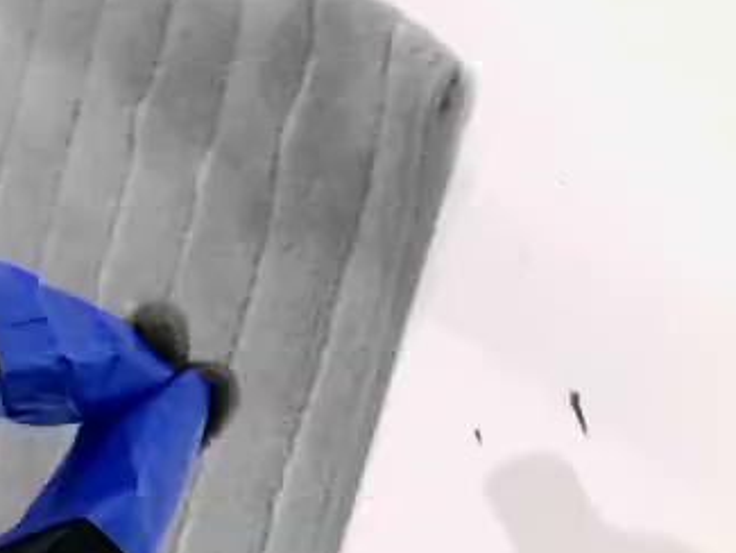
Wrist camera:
1. How far from point (297, 69) is the cloth @ (41, 121)? Tell me briefly.
Approximately 7.7 cm.
2. Measure how far point (420, 309) and point (576, 200) are from each other. Tell me briefly.
Just about 3.9 cm.
3. What's the distance to point (272, 461) from the camera position? Tell me briefly.
22.7 cm or so.
4. For the log: distance between point (386, 80) and point (234, 200)? Tell me briefly.
They're about 4.5 cm apart.
5. The cloth @ (41, 121) vs point (386, 80), which is nearer the lens? Tell me briefly.
Point (386, 80) is the nearer one.
